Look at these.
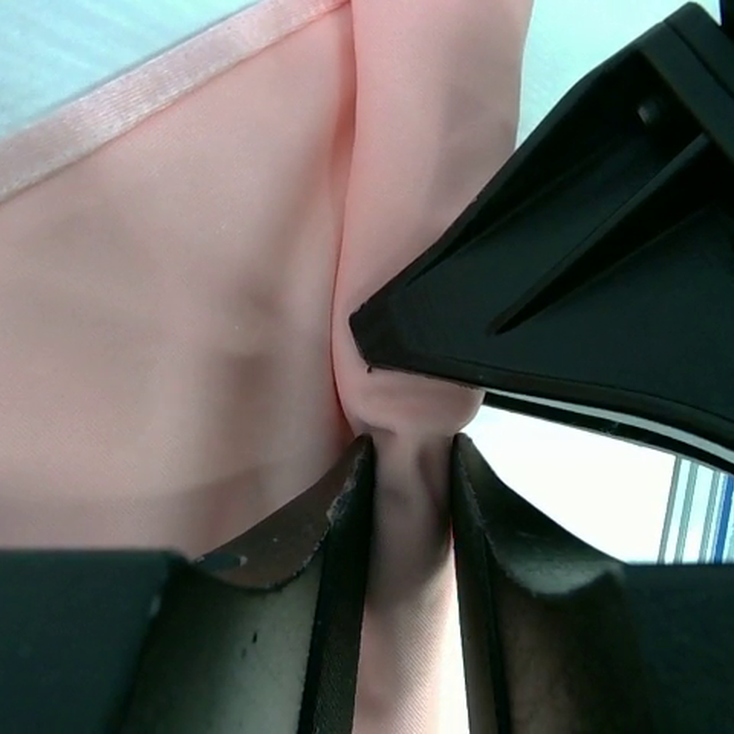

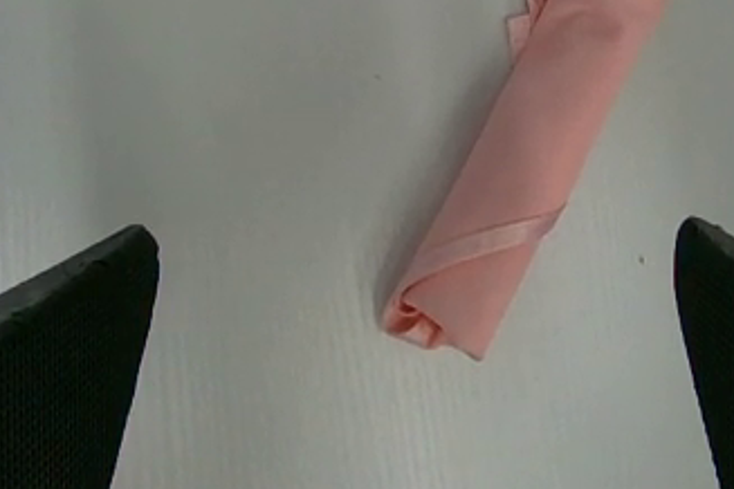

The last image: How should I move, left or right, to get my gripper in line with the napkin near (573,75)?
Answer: right
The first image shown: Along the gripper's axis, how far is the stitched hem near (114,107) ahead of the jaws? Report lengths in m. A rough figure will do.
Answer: Estimated 0.02 meters.
